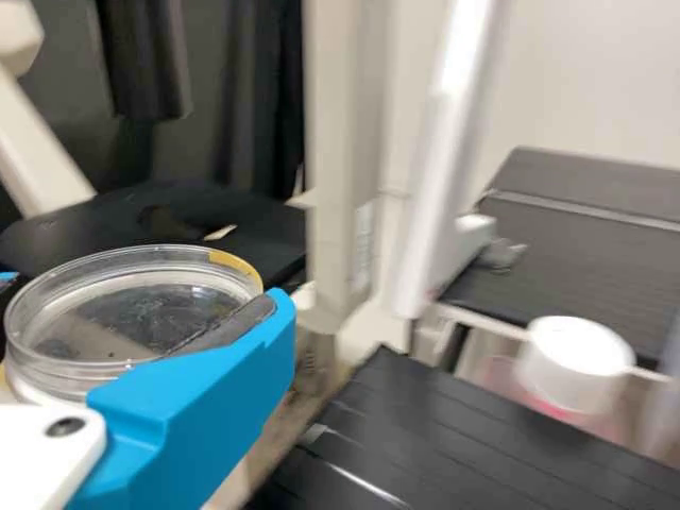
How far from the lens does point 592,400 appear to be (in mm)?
217

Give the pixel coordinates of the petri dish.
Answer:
(150, 308)

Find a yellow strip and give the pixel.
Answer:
(231,261)

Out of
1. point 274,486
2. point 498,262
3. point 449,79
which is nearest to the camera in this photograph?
point 274,486

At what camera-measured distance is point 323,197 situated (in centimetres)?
25.1

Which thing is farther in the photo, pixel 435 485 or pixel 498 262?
pixel 498 262

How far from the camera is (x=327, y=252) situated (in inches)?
10.30

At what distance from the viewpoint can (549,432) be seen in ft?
0.700

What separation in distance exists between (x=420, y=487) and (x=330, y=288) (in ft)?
0.377

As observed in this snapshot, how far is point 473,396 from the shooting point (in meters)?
0.232

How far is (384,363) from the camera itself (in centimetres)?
25.3

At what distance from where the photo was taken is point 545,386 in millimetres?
225

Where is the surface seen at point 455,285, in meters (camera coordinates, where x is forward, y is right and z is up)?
(0.338, 0.081, -0.022)

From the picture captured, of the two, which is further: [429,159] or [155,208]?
[155,208]

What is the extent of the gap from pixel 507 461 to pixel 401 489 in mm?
47

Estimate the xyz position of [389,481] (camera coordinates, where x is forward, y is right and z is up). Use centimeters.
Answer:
(18.7, 1.9, -8.8)

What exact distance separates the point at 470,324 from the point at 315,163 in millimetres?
149

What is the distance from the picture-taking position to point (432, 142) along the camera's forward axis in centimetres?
26.3
